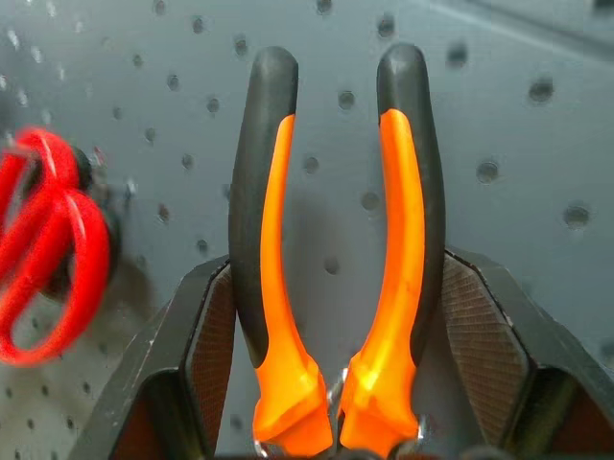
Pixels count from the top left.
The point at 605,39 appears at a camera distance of 8.9 cm.
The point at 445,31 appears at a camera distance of 10.4 cm.
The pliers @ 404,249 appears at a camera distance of 8.4 cm.
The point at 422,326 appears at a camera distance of 8.5 cm.
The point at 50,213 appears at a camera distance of 15.1 cm.
